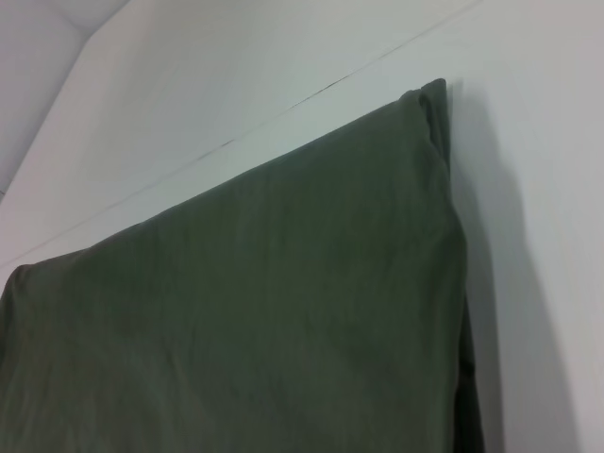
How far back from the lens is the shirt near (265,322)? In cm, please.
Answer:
32.1 cm or so.
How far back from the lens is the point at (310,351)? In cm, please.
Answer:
28.6 cm or so.
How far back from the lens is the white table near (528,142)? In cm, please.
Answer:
27.4 cm or so.
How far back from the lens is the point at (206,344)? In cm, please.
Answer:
34.5 cm or so.
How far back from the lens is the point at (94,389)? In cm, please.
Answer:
41.4 cm or so.
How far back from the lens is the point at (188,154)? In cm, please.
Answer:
54.5 cm or so.
